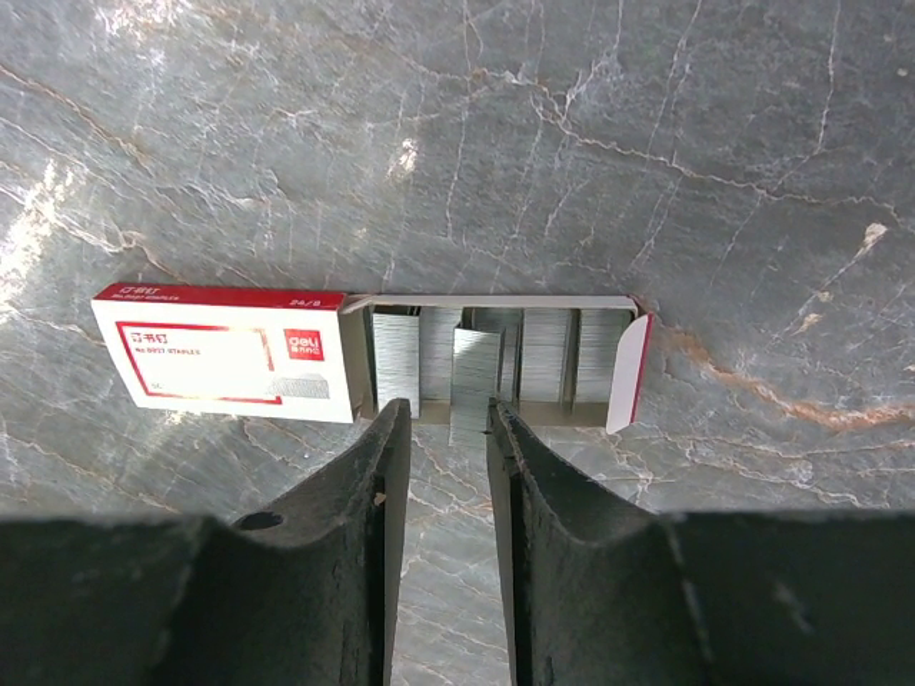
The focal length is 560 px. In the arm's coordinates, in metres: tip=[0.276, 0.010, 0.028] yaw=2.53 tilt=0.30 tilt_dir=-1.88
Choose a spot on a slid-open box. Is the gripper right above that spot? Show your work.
Slid-open box: at (230, 358)
Going straight down, the gripper lands at: (449, 394)
Gap right in the picture: about -0.061 m
Gap up in the picture: about 0.009 m
Picture right, in the arm's axes = (cos(yaw), sin(yaw)) = (cos(2.53), sin(2.53)) = (-0.819, 0.574)
Picture up, in the arm's axes = (-sin(yaw), cos(yaw)) = (-0.574, -0.819)
Move = gap right * picture right + gap up * picture up = -0.061 * (-0.819, 0.574) + 0.009 * (-0.574, -0.819) = (0.045, -0.042) m
Goal = tip + move = (0.276, 0.010) + (0.045, -0.042) = (0.321, -0.032) m
Distance to move = sqrt(0.045^2 + (-0.042)^2) = 0.062 m
Lined up (within 0.02 m)? 0.062 >= 0.02, so no
